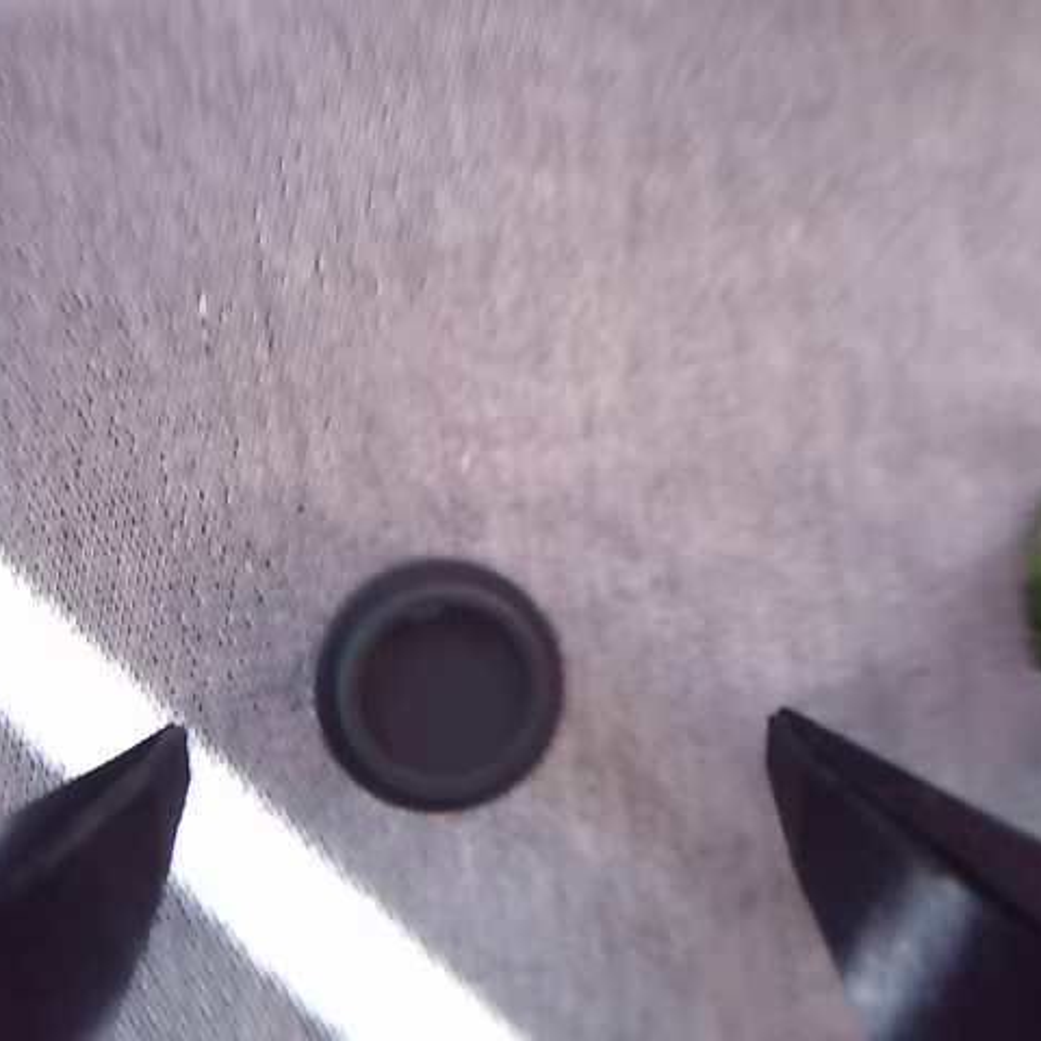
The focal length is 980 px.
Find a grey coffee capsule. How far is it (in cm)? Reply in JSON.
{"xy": [441, 686], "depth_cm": 13.9}
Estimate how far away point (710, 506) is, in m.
0.183
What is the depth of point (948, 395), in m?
0.188
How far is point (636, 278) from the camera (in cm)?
17.9
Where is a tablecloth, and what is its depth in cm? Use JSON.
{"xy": [601, 328], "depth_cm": 17.9}
